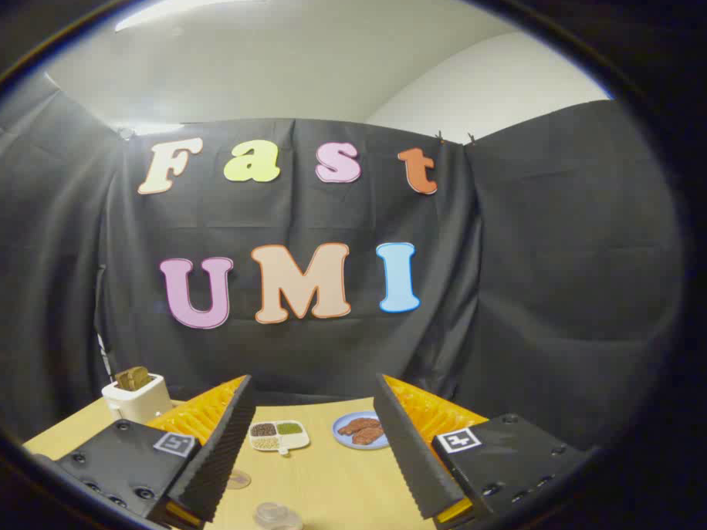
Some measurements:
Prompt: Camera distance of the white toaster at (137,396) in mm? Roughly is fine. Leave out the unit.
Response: 359

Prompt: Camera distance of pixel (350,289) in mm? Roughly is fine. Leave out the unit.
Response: 927

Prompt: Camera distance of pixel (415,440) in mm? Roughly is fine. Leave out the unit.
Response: 72

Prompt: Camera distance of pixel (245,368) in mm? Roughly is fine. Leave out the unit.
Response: 805

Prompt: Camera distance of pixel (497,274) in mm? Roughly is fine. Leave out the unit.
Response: 952

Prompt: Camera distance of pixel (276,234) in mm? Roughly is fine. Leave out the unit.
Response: 873

